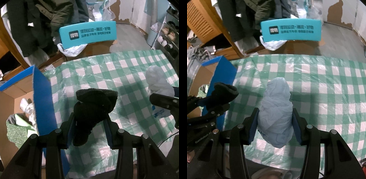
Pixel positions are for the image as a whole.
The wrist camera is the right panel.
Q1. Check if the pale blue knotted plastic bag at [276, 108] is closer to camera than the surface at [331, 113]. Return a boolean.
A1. True

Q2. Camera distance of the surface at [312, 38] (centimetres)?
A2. Approximately 39.3cm.

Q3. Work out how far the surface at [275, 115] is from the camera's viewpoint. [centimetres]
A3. Approximately 9.4cm.

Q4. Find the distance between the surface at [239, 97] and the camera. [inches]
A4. Approximately 11.2in.

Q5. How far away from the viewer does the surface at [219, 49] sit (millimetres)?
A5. Approximately 829mm.

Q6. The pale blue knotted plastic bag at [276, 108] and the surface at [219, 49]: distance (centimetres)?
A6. Approximately 116.7cm.

